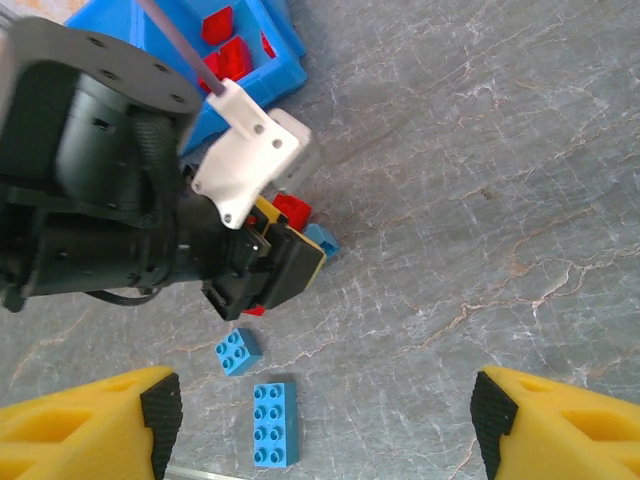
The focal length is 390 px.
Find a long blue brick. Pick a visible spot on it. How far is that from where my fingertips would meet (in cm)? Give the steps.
Where the fingertips would meet: at (325, 383), depth ≈ 9.3 cm
Long blue brick: at (275, 425), depth ≈ 32.0 cm
Forward = object depth - fingertip depth = 32.0 - 9.3 = 22.7 cm
Right of the fingertips ≈ -4.0 cm
Down from the fingertips ≈ 12.0 cm
Distance = √(forward² + right² + down²) = √(22.7² + (-4.0)² + 12.0²) = 26.0 cm
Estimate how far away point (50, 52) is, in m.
0.131
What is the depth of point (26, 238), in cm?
16.7
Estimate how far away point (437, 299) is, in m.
0.307
